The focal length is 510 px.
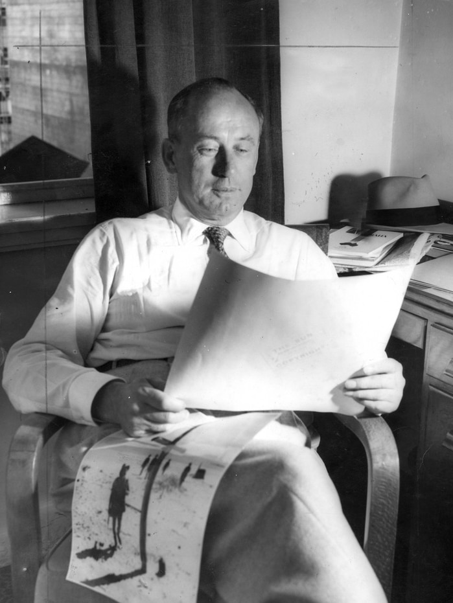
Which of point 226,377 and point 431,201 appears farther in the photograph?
point 431,201

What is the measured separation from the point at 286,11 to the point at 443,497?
108cm

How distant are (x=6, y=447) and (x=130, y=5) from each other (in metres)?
0.94

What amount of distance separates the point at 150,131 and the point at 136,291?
309mm

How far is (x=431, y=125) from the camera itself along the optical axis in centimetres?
115

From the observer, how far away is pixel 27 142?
950mm

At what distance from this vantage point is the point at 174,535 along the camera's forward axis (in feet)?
2.54

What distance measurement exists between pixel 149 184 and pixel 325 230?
0.41 m

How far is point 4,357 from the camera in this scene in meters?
1.00

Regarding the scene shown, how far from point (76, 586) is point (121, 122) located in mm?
823

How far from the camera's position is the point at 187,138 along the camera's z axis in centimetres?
94

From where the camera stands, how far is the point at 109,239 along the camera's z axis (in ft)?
3.35

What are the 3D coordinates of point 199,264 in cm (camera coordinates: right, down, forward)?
(-6, -8, 103)

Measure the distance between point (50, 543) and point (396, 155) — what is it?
1.09 metres

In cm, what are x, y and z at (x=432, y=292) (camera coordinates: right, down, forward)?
(45, -2, 110)

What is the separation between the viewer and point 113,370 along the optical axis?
991mm

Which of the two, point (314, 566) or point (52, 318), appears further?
point (52, 318)

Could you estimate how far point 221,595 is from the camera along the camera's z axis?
0.80m

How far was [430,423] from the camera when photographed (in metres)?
1.14

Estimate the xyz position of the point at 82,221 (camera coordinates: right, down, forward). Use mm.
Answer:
(-292, -162, 1025)

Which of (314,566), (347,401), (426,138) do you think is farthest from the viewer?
(426,138)

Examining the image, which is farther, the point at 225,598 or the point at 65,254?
the point at 65,254

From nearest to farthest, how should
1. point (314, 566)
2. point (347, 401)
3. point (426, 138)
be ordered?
point (314, 566) < point (347, 401) < point (426, 138)
